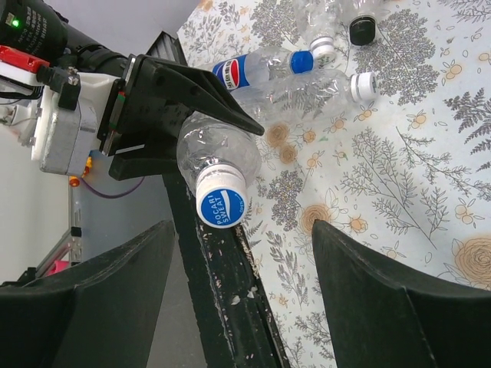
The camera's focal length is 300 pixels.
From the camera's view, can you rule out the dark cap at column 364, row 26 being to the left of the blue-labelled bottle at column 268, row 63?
yes

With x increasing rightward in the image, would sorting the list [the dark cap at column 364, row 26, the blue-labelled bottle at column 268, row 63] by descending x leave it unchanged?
yes

